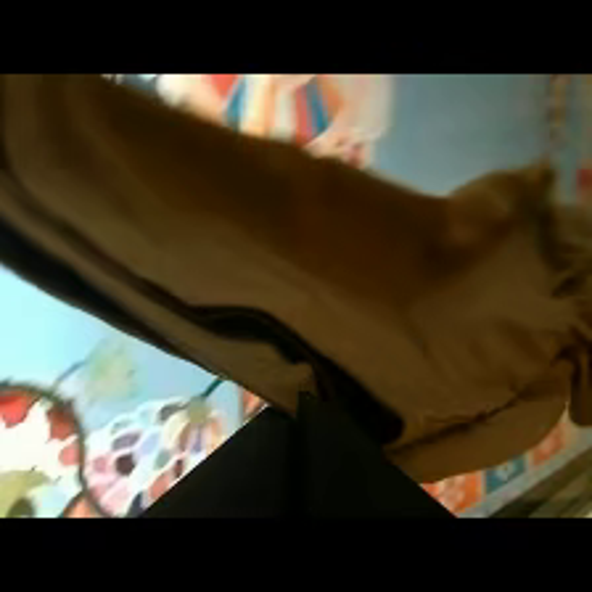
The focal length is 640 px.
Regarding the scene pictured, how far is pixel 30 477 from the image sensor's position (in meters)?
0.283

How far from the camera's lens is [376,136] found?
0.477 metres

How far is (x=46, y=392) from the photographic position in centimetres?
29.1

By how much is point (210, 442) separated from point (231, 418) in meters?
0.019

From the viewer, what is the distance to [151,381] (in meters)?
0.328

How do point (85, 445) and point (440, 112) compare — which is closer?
point (85, 445)

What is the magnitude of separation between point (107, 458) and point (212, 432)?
65mm

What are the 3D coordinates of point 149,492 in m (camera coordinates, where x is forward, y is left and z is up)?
(0.323, 0.065, -0.095)

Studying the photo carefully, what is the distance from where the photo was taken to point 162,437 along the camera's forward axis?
0.330 m

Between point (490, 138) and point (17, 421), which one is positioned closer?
point (17, 421)

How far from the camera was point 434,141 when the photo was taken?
0.539 metres

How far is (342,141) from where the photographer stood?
1.458 feet

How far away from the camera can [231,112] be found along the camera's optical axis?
0.371m

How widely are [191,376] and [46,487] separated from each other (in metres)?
0.093

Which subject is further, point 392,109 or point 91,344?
point 392,109

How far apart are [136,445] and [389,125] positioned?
31.4cm

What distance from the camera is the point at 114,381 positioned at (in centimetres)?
31.3

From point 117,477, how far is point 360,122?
30.0cm

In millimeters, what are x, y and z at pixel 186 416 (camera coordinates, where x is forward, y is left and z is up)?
(342, 48, -59)

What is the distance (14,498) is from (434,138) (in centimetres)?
42.6

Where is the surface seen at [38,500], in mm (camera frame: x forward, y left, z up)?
(284, 106, -87)
